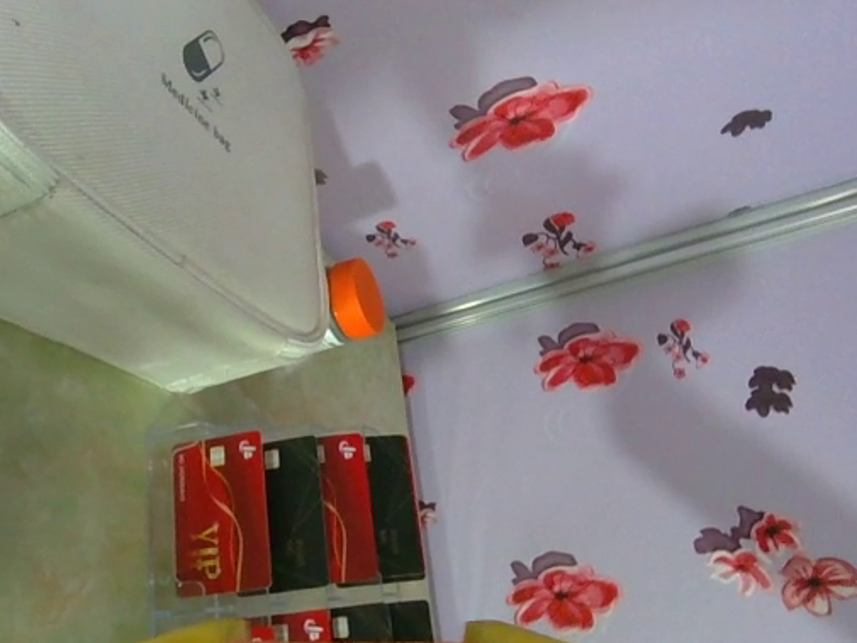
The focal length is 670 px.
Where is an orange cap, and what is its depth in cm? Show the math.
Location: (358, 314)
Edge pixels: (346, 262), (365, 338)
Apparent size = √((365 − 346)² + (338 − 262)²) = 78 px
Physical size ≈ 5.0 cm
Distance from the camera = focal length × physical size / apparent size = 670 × 5.0 / 78 = 42.9 cm
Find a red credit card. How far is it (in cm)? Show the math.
Location: (343, 472)
Edge pixels: (339, 435), (356, 582)
Apparent size = √((356 − 339)² + (582 − 435)²) = 148 px
Physical size ≈ 8.5 cm
Distance from the camera = focal length × physical size / apparent size = 670 × 8.5 / 148 = 38.5 cm
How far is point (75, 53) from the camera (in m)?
0.24
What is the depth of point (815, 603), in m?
0.64
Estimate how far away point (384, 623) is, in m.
0.37
